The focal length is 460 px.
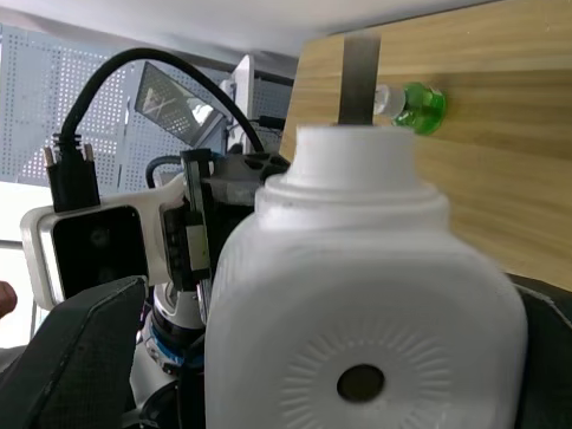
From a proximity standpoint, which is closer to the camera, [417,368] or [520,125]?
[417,368]

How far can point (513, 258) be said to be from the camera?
13.52 inches

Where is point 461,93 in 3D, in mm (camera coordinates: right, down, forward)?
(154, -105, 414)

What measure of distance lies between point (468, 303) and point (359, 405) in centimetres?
2.6

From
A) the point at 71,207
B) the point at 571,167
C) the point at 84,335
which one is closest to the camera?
the point at 84,335

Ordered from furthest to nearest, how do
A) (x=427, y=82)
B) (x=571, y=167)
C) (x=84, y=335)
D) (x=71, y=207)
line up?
(x=427, y=82)
(x=571, y=167)
(x=71, y=207)
(x=84, y=335)

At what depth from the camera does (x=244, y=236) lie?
81 millimetres

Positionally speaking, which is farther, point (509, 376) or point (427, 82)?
point (427, 82)

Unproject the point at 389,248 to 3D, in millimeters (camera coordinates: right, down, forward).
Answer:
(16, 6, 72)

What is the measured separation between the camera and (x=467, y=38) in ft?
1.361

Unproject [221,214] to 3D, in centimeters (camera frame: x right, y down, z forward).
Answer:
(-2.5, 0.1, 18.2)

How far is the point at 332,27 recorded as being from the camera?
2.209ft

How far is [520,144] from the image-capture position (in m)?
0.351

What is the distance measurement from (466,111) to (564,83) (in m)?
0.090

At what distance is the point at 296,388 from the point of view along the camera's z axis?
0.255 ft

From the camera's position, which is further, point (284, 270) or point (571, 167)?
point (571, 167)

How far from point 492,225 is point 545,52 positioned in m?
0.130

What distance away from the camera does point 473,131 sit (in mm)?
397

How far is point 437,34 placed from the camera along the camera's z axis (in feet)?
1.483

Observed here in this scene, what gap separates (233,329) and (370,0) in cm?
50.3

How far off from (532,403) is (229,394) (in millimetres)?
53

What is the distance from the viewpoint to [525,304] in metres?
0.082
